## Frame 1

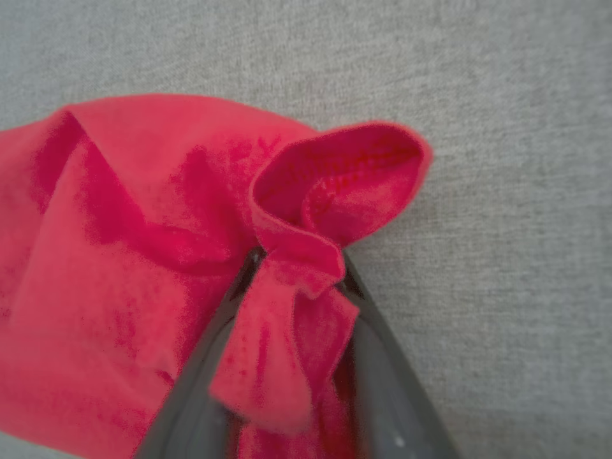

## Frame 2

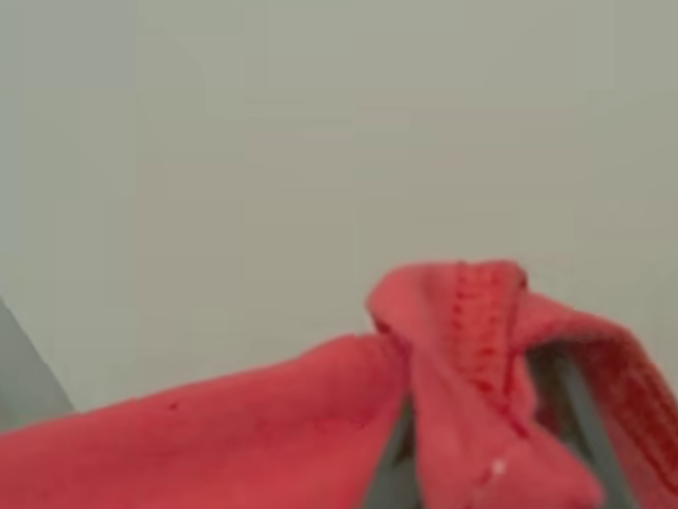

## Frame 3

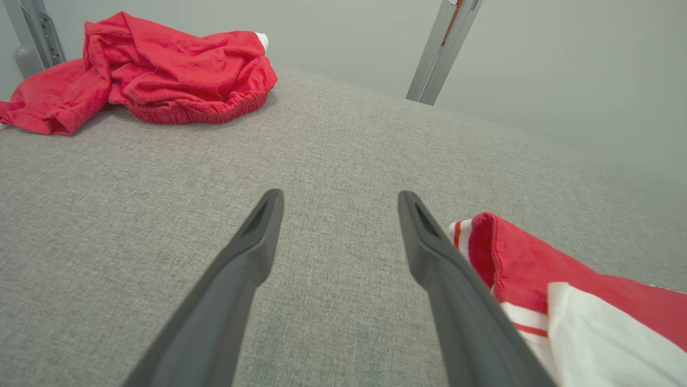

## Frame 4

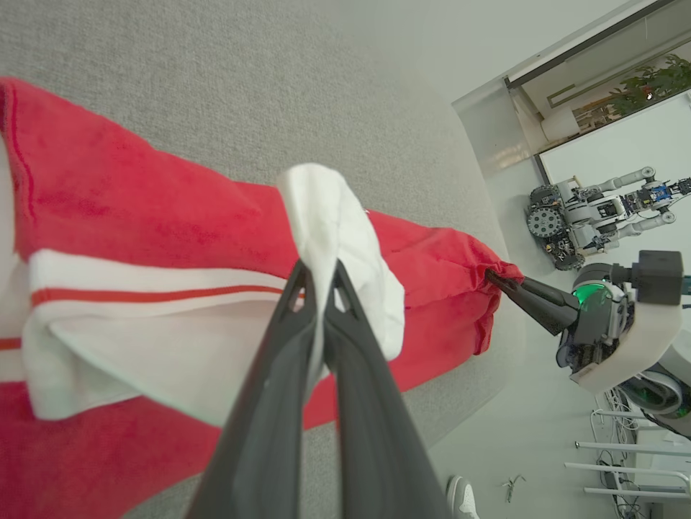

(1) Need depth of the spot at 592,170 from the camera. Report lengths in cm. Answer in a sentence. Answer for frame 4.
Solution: The depth of the spot at 592,170 is 329.8 cm.
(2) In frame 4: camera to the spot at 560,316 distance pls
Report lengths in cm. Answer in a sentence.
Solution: The range from the camera to the spot at 560,316 is 32.0 cm.
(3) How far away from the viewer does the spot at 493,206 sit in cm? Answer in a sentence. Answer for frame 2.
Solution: The depth of the spot at 493,206 is 38.3 cm.
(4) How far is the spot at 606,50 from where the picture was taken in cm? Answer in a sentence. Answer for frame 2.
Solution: Measured from the camera, the spot at 606,50 is 35.2 cm away.
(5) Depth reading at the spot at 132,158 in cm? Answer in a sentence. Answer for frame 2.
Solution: The spot at 132,158 lies at roughly 41.7 cm from the camera.
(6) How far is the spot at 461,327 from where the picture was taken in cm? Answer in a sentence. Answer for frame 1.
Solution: The spot at 461,327 is at a depth of 8.6 cm.
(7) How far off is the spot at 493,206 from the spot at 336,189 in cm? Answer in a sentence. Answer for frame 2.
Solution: As the crow flies, the spot at 336,189 to the spot at 493,206 is 7.3 cm.
